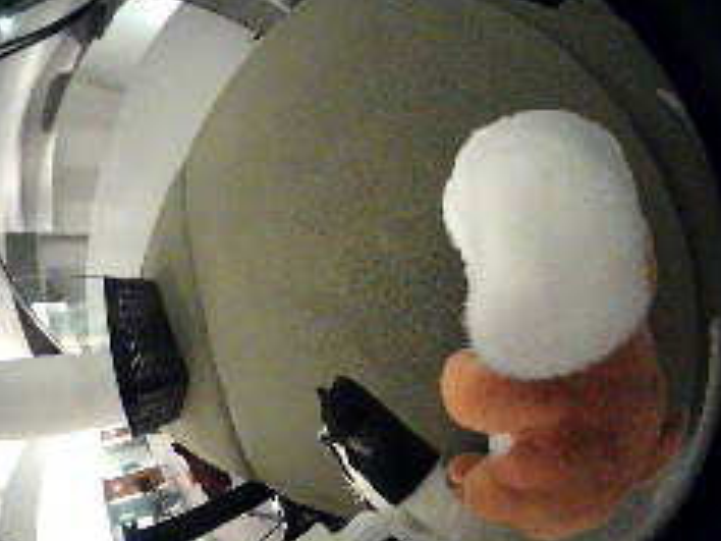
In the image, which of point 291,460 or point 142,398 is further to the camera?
point 142,398

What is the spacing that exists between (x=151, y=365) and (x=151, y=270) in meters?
0.415

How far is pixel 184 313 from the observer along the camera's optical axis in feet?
1.195

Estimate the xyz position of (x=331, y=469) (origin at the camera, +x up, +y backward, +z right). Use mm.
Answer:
(-199, -179, -20)

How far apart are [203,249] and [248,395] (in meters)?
0.248

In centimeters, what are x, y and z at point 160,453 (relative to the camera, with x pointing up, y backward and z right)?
(-437.3, -301.5, -464.4)

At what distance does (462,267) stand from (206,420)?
0.505 meters

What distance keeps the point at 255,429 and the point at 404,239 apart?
30.2 cm

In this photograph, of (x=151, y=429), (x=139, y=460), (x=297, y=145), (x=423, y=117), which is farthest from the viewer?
(x=139, y=460)

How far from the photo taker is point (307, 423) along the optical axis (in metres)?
0.198

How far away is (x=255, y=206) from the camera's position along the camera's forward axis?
250 mm

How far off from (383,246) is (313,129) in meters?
0.141

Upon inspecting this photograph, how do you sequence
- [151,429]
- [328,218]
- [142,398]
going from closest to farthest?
[328,218] → [142,398] → [151,429]

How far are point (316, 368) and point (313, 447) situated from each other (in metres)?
0.094

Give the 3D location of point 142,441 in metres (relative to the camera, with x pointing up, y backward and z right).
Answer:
(-5.971, -4.258, -7.511)

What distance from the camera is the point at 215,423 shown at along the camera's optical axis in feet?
1.003

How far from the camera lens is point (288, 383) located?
0.212 metres

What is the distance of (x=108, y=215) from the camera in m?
1.094

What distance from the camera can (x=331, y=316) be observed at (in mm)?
189

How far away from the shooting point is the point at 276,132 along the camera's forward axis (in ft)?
0.780

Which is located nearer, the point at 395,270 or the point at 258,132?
the point at 395,270

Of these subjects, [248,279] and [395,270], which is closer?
[395,270]

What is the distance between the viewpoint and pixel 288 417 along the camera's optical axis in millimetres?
212
